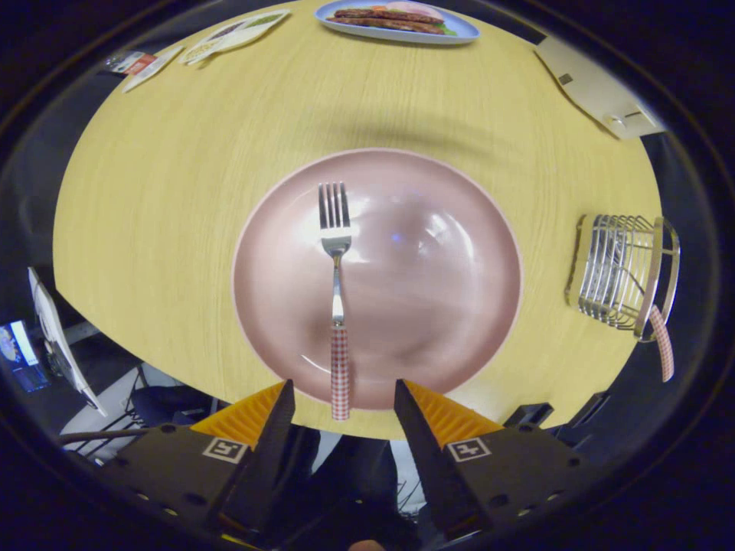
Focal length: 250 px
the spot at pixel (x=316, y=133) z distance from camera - 7.1 inches
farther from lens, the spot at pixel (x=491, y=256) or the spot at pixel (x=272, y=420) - the spot at pixel (x=491, y=256)
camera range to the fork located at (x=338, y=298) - 7.4 inches
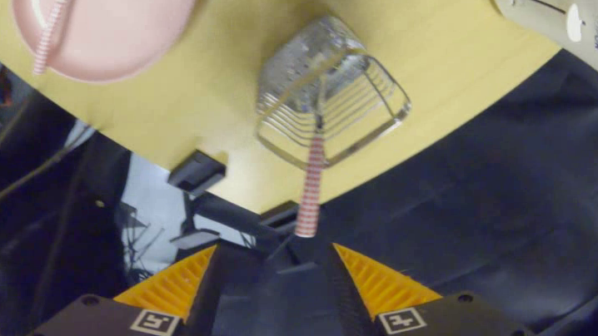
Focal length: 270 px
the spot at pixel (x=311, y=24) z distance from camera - 8.3 inches
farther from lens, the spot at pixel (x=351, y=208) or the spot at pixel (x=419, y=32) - the spot at pixel (x=351, y=208)
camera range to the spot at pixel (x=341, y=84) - 10.2 inches
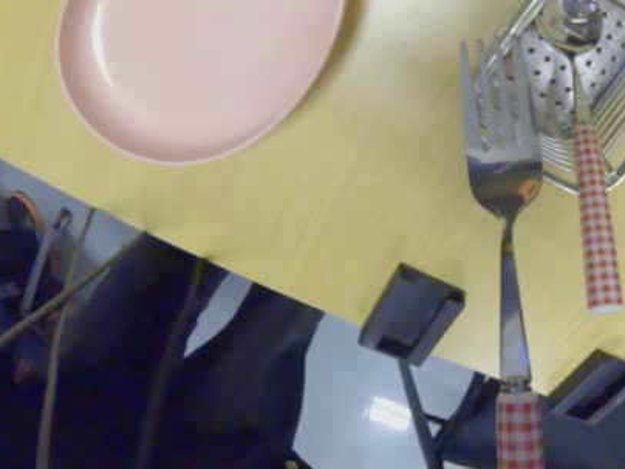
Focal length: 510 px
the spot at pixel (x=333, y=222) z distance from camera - 13.7 inches
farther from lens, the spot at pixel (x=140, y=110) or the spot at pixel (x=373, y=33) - the spot at pixel (x=140, y=110)
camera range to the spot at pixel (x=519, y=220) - 12.2 inches
